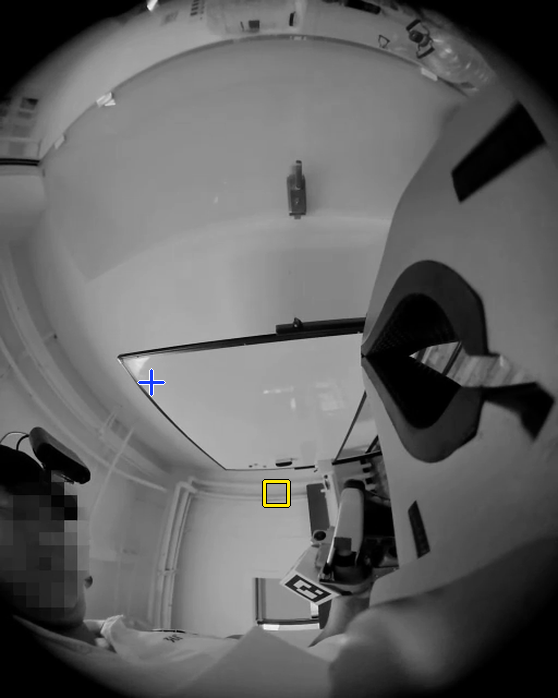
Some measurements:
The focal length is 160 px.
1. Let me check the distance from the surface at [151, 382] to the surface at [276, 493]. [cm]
~264.3 centimetres.
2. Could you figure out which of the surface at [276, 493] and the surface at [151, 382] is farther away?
The surface at [276, 493].
